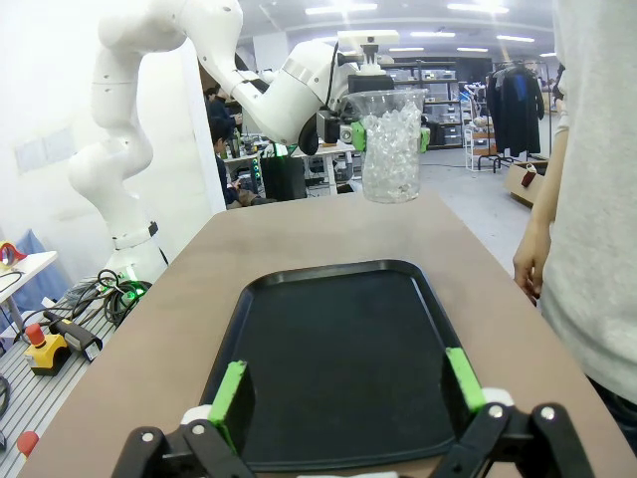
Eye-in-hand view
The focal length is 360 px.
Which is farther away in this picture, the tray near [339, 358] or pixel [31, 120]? Pixel [31, 120]
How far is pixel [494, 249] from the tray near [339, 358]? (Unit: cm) 244.1cm
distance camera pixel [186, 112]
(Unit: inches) 67.4in
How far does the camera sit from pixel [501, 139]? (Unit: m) 3.911m
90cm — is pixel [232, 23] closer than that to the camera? Yes
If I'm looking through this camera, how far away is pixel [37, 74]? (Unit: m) 1.648m
